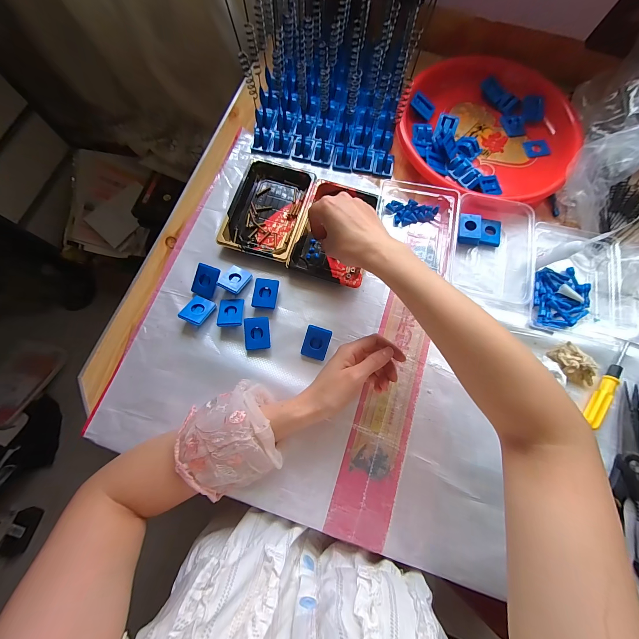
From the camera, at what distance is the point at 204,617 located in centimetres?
22.3

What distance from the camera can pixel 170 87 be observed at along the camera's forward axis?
0.654 metres

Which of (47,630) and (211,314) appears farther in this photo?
(211,314)

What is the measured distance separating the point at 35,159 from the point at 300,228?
0.938m

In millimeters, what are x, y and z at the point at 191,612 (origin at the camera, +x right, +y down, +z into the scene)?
(-104, 238, 229)

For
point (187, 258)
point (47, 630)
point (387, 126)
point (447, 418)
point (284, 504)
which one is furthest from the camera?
point (387, 126)

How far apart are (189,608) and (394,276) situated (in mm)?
343

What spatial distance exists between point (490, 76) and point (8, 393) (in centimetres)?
163.1

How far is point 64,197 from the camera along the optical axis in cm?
90.2

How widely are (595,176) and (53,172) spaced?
1331 millimetres

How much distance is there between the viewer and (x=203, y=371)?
378mm

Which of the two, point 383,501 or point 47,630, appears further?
point 383,501

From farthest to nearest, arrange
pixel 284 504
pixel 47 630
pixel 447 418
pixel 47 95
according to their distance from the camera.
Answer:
pixel 47 95 → pixel 447 418 → pixel 284 504 → pixel 47 630

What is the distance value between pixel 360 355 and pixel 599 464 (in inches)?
8.80

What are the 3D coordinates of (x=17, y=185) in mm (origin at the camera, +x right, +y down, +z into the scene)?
(-846, -376, 787)

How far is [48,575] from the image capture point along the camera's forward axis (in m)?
0.231

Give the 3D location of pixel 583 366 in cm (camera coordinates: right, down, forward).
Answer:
(35.6, 6.4, 37.8)

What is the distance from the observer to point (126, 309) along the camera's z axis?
1.332 feet

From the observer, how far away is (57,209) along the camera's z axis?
2.945 feet

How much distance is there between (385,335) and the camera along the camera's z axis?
405 mm

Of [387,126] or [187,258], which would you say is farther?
[387,126]

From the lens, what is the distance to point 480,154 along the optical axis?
19.14 inches

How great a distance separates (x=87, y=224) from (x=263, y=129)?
0.798 meters
